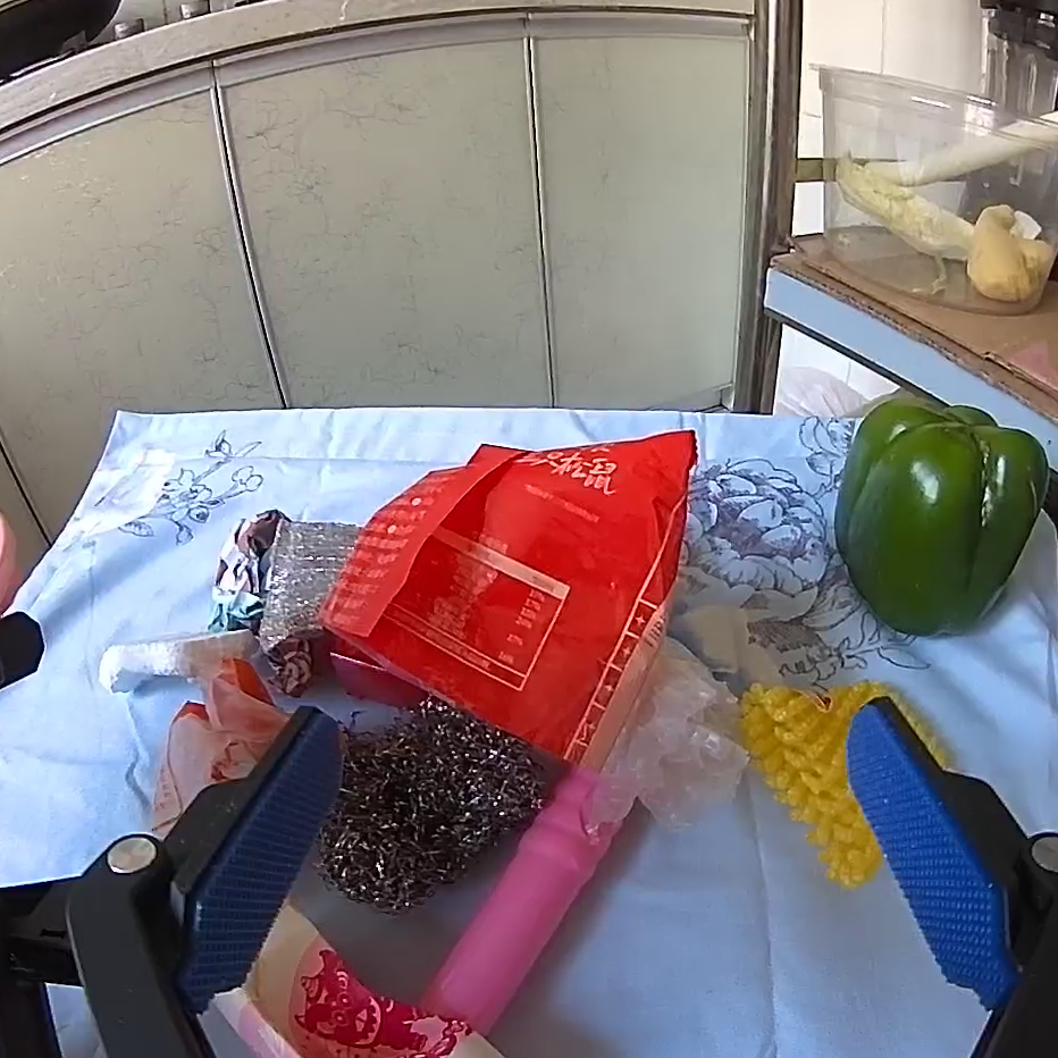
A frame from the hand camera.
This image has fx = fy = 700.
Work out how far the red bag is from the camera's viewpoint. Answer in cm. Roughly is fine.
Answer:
17 centimeters
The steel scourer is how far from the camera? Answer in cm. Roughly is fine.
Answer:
18 centimeters
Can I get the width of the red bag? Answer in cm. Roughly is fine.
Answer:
8 centimeters
